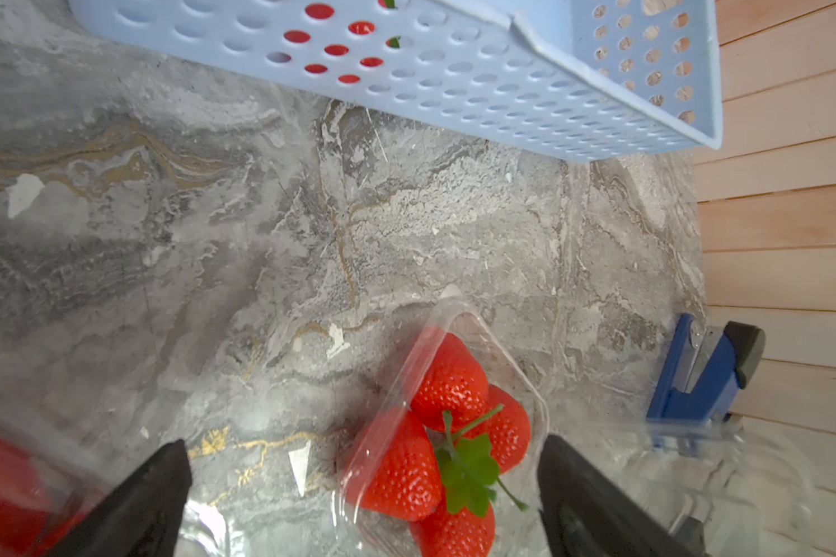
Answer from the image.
The side offset from the fingertips to the dark blue stapler at pixel 700,380 works out to 309 mm right.
In the pointing direction, the distance still to close between the jaws and the dark blue stapler at pixel 700,380 is 189 mm.
